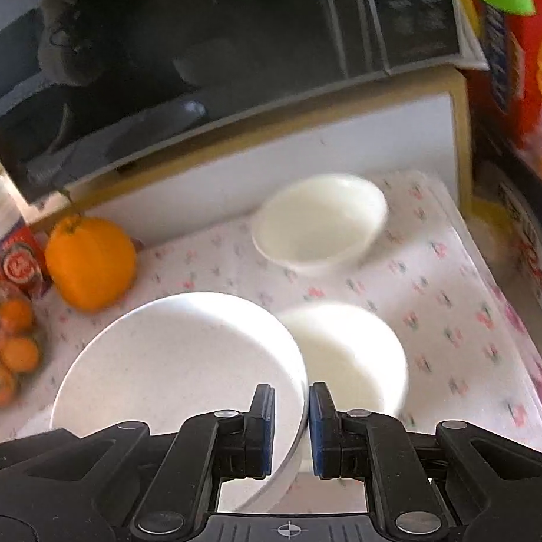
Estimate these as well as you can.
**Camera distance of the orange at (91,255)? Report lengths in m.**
0.380

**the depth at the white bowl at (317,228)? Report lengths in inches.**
15.9

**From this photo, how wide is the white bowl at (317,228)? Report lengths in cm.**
11.2

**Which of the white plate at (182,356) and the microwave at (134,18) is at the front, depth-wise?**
white plate

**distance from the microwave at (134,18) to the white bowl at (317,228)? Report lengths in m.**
0.248

